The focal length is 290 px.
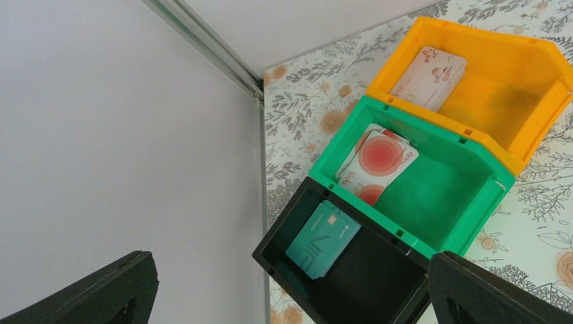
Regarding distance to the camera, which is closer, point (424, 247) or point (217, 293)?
point (424, 247)

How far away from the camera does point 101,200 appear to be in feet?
0.907

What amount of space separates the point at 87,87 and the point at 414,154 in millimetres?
364

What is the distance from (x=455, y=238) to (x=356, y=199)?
107 mm

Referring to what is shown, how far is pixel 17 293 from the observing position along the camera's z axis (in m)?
0.208

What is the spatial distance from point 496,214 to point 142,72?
0.447 meters

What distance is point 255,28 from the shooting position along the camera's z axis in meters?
0.471

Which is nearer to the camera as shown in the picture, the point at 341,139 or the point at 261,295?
the point at 341,139

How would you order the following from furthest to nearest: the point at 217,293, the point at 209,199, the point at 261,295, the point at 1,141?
1. the point at 261,295
2. the point at 209,199
3. the point at 217,293
4. the point at 1,141

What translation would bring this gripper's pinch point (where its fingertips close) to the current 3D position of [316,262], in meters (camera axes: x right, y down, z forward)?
(0.036, 0.096, 0.283)

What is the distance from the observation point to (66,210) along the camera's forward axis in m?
0.248

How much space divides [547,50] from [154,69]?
43.9 centimetres

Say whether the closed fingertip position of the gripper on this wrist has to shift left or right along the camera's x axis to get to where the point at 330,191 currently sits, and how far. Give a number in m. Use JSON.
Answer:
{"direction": "right", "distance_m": 0.048}

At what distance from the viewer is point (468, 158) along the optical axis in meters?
0.305

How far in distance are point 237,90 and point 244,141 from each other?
0.333 ft

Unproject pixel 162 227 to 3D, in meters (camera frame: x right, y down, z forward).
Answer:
(-0.142, 0.076, 0.331)

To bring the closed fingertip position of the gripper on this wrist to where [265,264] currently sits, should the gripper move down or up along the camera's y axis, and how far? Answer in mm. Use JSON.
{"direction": "down", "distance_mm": 87}

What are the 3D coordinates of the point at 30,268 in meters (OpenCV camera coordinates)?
(-0.193, 0.080, 0.217)

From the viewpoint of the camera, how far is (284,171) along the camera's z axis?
1.534 feet

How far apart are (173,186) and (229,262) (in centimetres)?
13.9

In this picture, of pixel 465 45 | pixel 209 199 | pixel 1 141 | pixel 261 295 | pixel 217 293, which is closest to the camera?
pixel 1 141

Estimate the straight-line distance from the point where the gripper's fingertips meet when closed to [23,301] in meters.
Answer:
0.233

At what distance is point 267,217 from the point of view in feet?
1.499

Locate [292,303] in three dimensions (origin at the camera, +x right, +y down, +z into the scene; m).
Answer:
(0.007, 0.193, 0.395)

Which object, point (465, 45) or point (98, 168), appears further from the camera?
point (465, 45)

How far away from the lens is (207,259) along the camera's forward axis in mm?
381

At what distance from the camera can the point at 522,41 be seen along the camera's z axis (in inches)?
11.68
